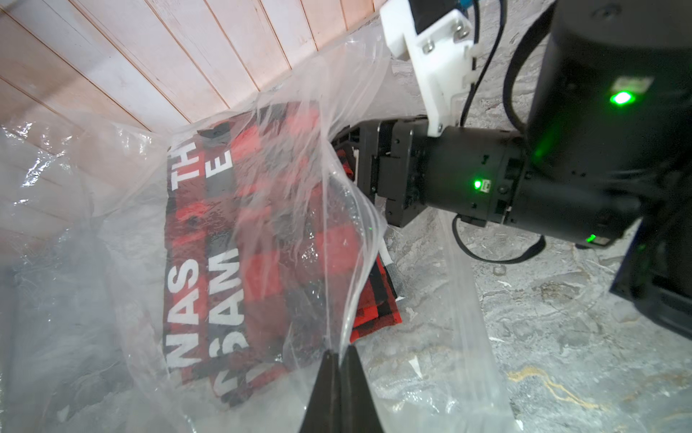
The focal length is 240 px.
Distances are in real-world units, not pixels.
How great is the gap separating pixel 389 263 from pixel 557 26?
0.233 m

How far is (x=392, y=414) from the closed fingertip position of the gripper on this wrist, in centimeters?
20.3

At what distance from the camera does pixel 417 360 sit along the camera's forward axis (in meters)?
0.252

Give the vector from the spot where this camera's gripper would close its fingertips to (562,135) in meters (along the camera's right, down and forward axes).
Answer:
(0.087, -0.082, 0.000)

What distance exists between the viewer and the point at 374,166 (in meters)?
0.160

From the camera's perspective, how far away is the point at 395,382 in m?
0.250

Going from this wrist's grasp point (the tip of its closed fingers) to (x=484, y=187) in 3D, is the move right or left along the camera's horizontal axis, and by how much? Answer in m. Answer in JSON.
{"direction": "right", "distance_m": 0.084}

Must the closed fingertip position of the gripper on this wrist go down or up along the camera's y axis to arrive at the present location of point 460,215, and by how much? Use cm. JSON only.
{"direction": "up", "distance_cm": 5.4}

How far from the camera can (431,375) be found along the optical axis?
24.5 cm

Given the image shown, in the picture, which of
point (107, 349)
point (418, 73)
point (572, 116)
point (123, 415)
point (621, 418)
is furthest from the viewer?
point (107, 349)

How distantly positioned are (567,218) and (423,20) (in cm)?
12.4

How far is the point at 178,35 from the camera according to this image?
374 millimetres

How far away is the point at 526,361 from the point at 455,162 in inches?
8.20

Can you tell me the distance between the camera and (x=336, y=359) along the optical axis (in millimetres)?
85

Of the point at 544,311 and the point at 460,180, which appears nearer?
the point at 460,180

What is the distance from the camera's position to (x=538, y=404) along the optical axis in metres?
0.218

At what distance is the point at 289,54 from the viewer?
46.8cm

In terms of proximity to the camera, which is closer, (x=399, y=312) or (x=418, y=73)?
(x=418, y=73)

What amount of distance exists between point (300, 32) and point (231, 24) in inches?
4.74

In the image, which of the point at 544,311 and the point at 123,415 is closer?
the point at 544,311

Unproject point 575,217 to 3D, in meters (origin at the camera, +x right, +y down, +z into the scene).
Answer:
(0.117, -0.002, 0.120)

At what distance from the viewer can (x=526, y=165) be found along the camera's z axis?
0.416 feet

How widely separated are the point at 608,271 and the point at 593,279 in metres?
0.016

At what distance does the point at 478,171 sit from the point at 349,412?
0.437 feet

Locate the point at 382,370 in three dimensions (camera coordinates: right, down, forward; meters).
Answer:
(0.045, 0.148, 0.257)

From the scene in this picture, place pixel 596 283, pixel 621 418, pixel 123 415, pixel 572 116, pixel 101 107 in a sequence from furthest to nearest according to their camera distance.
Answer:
pixel 101 107 → pixel 123 415 → pixel 596 283 → pixel 621 418 → pixel 572 116

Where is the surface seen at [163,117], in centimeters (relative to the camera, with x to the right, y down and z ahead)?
(-32.4, -17.8, 44.3)
